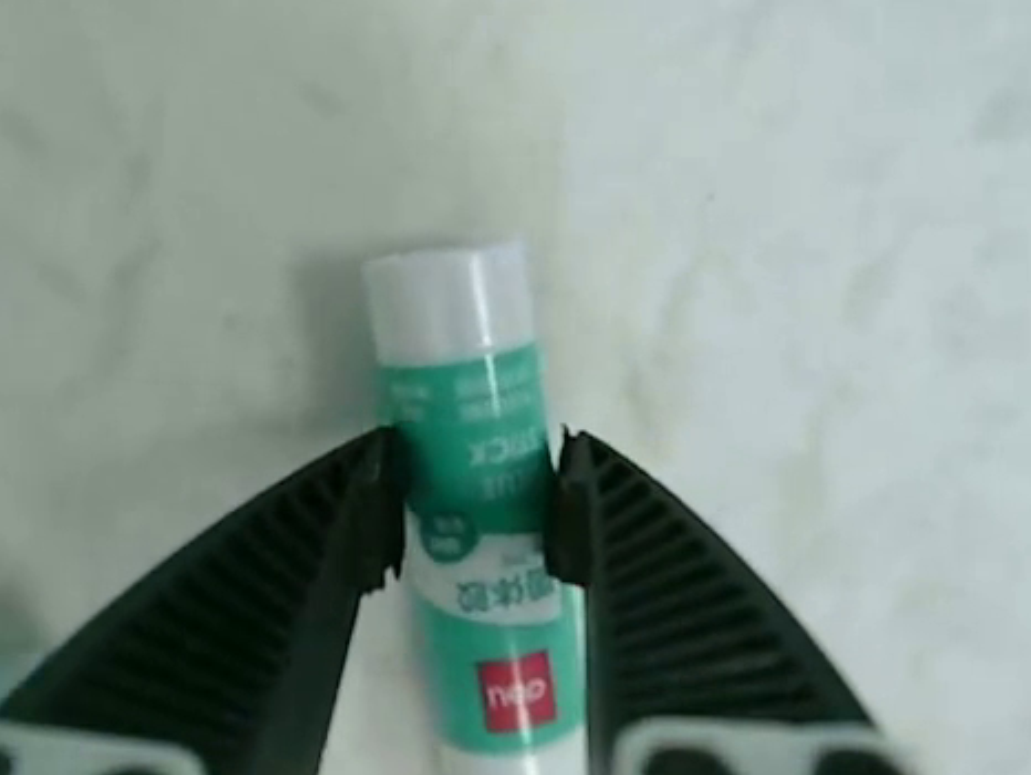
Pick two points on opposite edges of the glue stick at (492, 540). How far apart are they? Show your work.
Actual size ≈ 1.9 cm
Opposite edges: (406, 553), (540, 534)
Size in pixels = √((540 - 406)² + (553 - 534)²) = 135 px
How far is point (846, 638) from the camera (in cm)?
17.8
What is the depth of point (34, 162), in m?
0.143
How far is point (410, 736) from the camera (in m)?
0.169
